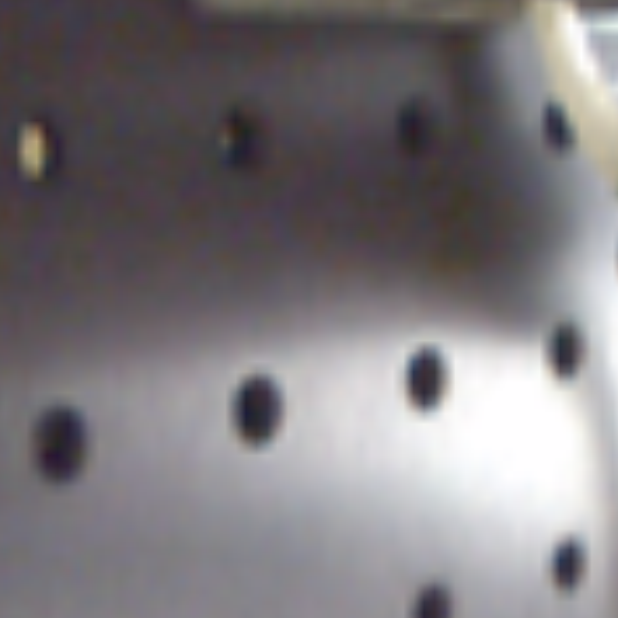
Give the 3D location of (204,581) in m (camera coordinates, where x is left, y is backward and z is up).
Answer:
(0.013, -0.130, -0.024)

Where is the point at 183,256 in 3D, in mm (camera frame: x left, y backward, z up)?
(14, -126, 4)

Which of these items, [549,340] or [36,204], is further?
[549,340]

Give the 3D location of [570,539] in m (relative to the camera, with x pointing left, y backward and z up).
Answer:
(-0.039, -0.161, -0.026)

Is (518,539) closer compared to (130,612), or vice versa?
(130,612)

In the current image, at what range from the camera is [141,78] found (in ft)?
0.402

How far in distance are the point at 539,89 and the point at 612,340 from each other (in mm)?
31

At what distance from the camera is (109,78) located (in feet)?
0.397

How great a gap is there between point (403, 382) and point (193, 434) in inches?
1.16

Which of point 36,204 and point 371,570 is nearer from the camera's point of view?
point 36,204

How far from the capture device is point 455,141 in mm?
143

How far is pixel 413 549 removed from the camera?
144mm

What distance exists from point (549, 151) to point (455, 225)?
0.059ft

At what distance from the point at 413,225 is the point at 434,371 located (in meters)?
0.017

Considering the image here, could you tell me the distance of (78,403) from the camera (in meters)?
0.121

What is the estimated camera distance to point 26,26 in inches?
4.57

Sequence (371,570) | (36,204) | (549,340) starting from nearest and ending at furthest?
(36,204)
(371,570)
(549,340)

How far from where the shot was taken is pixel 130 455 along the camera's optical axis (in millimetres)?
125

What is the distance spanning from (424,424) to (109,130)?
0.166 ft

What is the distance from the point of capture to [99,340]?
12.2 cm

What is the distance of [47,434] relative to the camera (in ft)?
0.434

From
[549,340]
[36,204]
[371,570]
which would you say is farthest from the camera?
[549,340]
